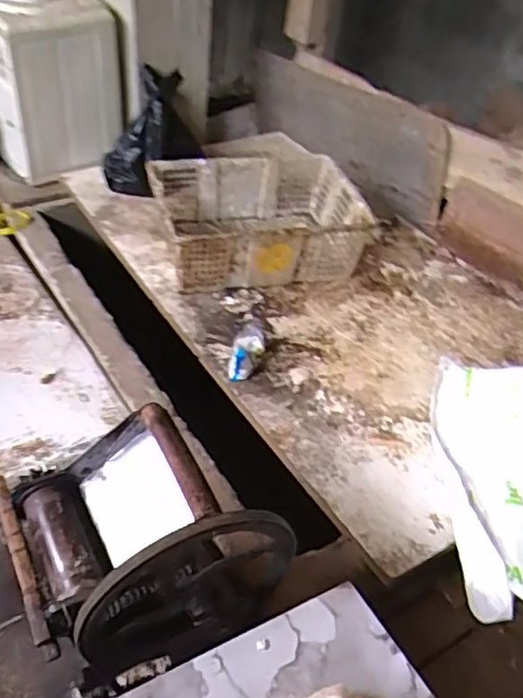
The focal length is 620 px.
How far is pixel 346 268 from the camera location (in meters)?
1.46

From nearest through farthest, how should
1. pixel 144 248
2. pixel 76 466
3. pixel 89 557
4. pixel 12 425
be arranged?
pixel 89 557 → pixel 76 466 → pixel 12 425 → pixel 144 248

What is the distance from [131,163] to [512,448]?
3.605ft

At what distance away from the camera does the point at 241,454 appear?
1409mm

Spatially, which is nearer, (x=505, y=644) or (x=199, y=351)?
(x=505, y=644)

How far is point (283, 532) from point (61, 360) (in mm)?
706

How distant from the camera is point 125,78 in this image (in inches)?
67.99

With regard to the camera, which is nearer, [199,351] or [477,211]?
[199,351]

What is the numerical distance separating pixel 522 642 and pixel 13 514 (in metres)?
0.86

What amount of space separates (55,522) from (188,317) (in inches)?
27.51

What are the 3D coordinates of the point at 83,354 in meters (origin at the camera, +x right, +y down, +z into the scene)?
(-0.362, 0.011, 1.240)

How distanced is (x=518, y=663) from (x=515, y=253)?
0.93 meters

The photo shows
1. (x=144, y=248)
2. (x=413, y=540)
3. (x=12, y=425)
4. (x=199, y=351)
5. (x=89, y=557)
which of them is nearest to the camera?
(x=89, y=557)

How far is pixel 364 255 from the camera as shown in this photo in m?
1.53

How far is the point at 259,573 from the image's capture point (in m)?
0.70

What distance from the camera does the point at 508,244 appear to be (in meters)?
1.56

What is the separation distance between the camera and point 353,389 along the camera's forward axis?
4.008 ft

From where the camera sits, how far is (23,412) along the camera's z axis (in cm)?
110.9

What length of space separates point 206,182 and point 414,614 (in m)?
1.06

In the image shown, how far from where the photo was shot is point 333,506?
1.00m

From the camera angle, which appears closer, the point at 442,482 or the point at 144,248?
the point at 442,482

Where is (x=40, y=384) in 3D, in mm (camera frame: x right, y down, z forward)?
(-425, 68, 1161)

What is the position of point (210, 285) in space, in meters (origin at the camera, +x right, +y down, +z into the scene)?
(-0.114, -0.139, 1.375)
